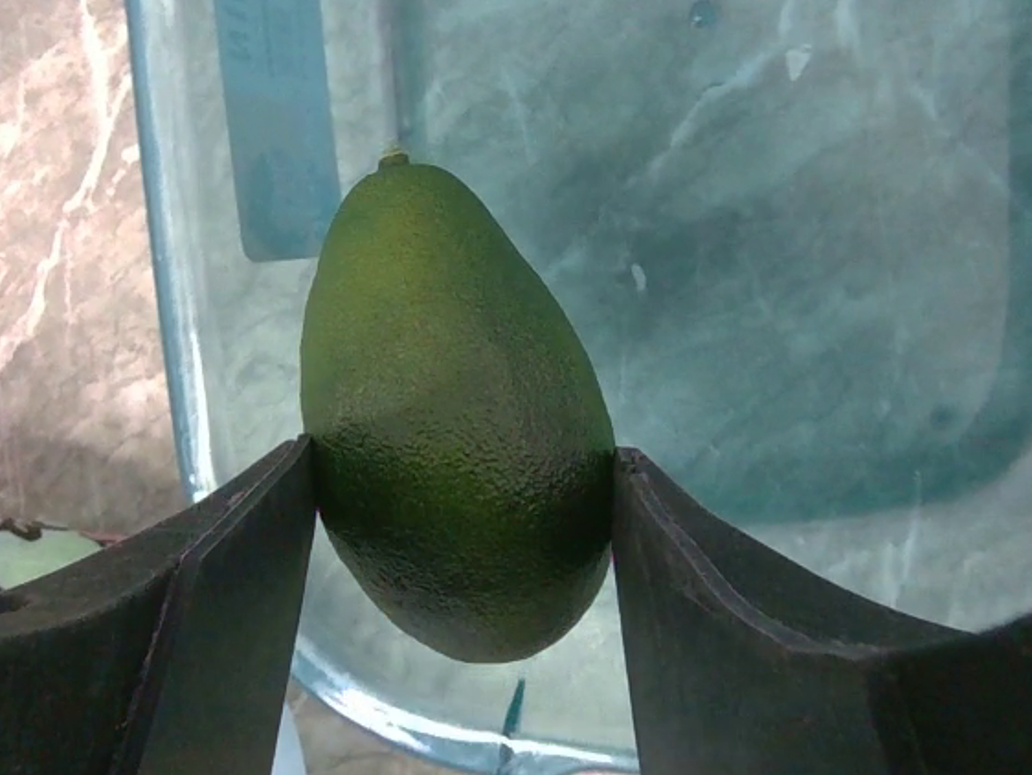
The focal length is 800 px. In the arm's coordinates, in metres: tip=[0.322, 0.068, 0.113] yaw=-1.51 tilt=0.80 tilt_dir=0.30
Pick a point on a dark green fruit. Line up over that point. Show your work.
Dark green fruit: at (454, 384)
Where the gripper would land: (463, 460)
Gap right in the image ≈ 0.004 m
Gap up in the image ≈ 0.017 m
Image right, in the arm's axes = (cos(yaw), sin(yaw)) = (cos(-1.51), sin(-1.51)) = (0.061, -0.998)
Image up, in the arm's axes = (-sin(yaw), cos(yaw)) = (0.998, 0.061)
Move = gap right × image right + gap up × image up = 0.004 × (0.061, -0.998) + 0.017 × (0.998, 0.061) = (0.017, -0.003) m
Goal = tip + move = (0.322, 0.068) + (0.017, -0.003) = (0.339, 0.065) m
Length of the move = √(0.017² + (-0.003)²) = 0.017 m
Lined up to begin with (within 0.02 m)? 0.017 < 0.02, so yes
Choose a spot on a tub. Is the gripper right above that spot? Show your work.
Tub: at (169, 291)
Where the gripper would land: (463, 460)
Gap right in the image ≈ -0.073 m
Gap up in the image ≈ 0.031 m
Image right, in the arm's axes = (cos(yaw), sin(yaw)) = (cos(-1.51), sin(-1.51)) = (0.061, -0.998)
Image up, in the arm's axes = (-sin(yaw), cos(yaw)) = (0.998, 0.061)
Move = gap right × image right + gap up × image up = -0.073 × (0.061, -0.998) + 0.031 × (0.998, 0.061) = (0.026, 0.075) m
Goal = tip + move = (0.322, 0.068) + (0.026, 0.075) = (0.348, 0.143) m
Length of the move = √(0.026² + 0.075²) = 0.079 m
Lined up (within 0.02 m)? 0.079 ≥ 0.02, so no
